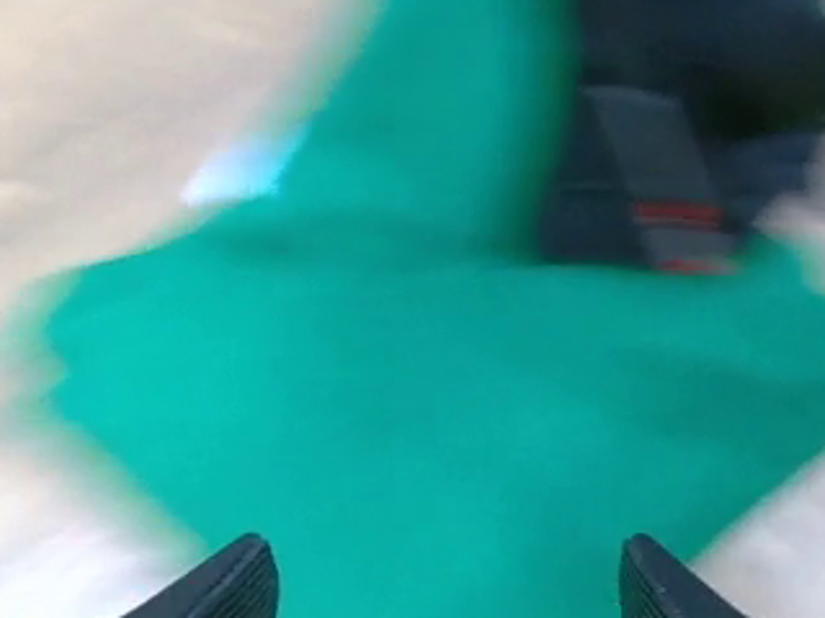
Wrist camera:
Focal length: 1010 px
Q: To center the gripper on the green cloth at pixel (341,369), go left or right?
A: left
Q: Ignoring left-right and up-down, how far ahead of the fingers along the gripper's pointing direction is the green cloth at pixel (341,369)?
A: around 16.7 cm
